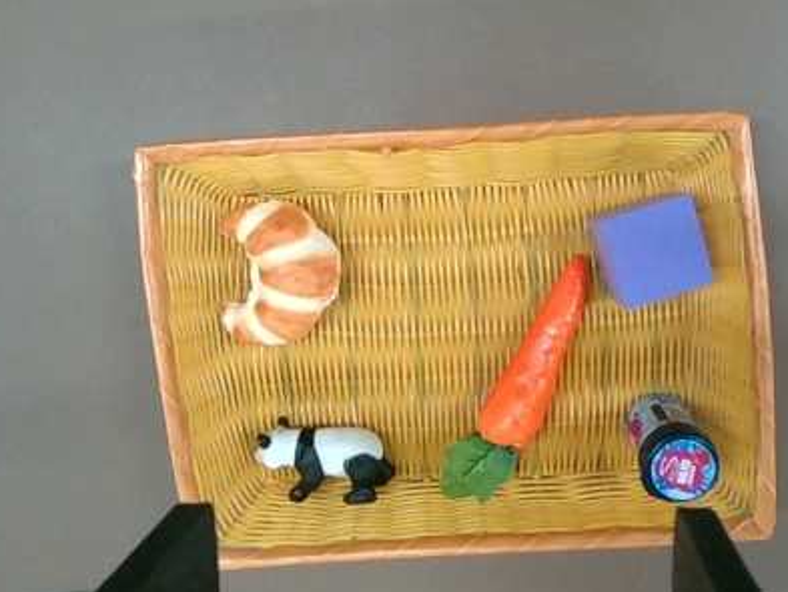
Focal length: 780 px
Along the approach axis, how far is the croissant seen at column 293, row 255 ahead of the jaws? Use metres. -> 0.350
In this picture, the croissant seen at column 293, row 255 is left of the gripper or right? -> left
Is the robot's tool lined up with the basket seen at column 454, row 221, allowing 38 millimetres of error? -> no
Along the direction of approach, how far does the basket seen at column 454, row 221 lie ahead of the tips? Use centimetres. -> 39.8
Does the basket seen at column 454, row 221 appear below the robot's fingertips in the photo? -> no
